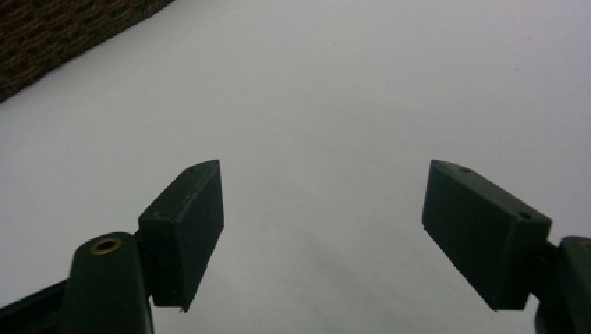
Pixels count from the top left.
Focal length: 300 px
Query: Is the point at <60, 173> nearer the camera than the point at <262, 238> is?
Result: no
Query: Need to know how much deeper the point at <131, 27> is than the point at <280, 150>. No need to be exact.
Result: That's about 11 centimetres.
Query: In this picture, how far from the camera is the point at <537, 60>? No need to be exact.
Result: It's 22 centimetres away.
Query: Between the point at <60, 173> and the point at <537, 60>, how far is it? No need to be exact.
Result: That's roughly 36 centimetres.
